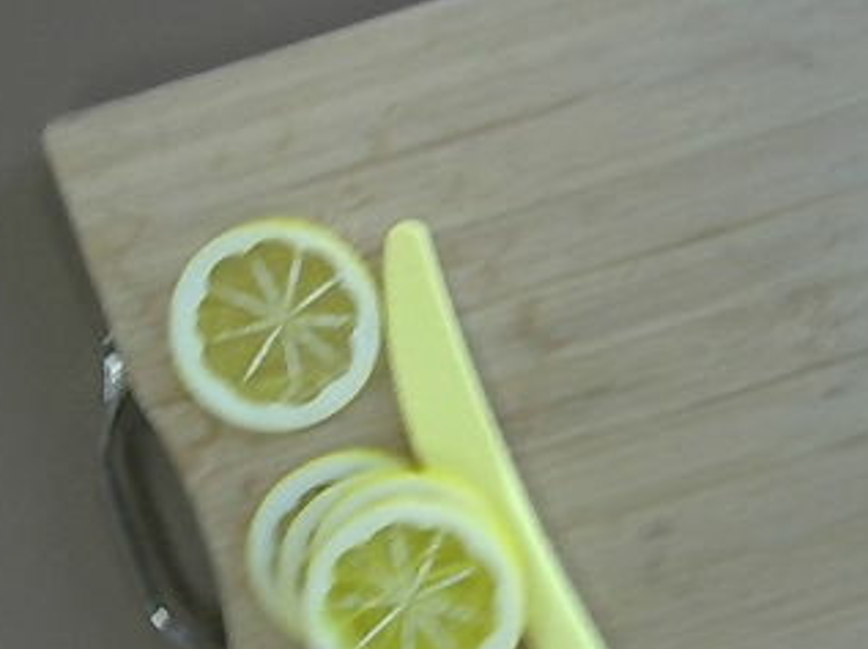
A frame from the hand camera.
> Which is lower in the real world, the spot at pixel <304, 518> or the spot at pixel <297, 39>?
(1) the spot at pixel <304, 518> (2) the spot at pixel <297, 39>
2
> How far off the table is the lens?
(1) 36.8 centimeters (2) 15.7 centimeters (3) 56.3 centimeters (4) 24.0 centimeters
1
